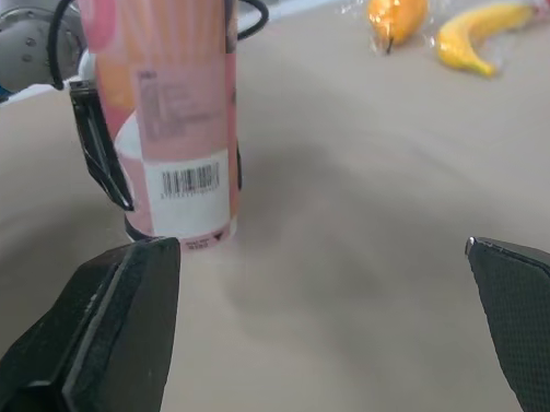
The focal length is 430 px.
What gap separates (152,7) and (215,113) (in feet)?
0.158

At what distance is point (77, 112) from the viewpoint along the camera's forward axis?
22.8 centimetres

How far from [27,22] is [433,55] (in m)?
0.403

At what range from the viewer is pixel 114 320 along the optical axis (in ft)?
0.207

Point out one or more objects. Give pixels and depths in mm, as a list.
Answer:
- table (367, 277): 246 mm

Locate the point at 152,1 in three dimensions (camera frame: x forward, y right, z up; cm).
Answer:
(15.4, -4.4, 7.3)

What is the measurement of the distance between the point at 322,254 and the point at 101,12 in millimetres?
176

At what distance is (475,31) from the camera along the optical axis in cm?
46.0

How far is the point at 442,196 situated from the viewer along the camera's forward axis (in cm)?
29.2

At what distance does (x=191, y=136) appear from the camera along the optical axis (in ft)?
0.610

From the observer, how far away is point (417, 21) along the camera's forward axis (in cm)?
50.0

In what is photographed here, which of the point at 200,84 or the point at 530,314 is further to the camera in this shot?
the point at 200,84

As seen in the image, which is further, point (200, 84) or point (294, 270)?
point (294, 270)

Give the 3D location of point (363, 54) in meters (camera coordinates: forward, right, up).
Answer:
(0.526, 0.109, 0.187)

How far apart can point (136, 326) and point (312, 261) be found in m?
0.202

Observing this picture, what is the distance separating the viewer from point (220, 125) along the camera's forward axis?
7.54 inches

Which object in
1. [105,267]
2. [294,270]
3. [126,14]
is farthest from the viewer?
[294,270]

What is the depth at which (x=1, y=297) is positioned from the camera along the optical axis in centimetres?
28.6
